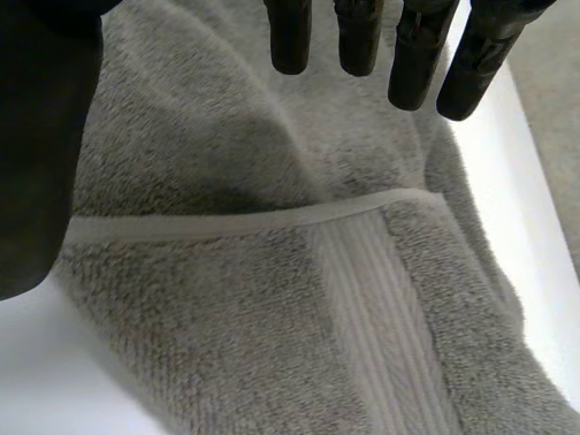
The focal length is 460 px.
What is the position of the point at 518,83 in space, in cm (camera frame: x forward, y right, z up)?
(81.6, 39.9, 23.4)

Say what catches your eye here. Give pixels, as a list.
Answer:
- woven band [391, 344]
- pale hem [242, 220]
- towel [287, 344]

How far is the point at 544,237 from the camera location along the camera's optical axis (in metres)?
0.611

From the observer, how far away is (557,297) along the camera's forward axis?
0.559 meters

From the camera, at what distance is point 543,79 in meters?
0.785

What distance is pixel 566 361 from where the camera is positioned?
0.501m

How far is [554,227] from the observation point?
65.7 centimetres

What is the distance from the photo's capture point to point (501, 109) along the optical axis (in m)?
0.696

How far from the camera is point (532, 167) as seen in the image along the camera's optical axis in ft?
2.289

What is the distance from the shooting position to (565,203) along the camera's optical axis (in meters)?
0.691
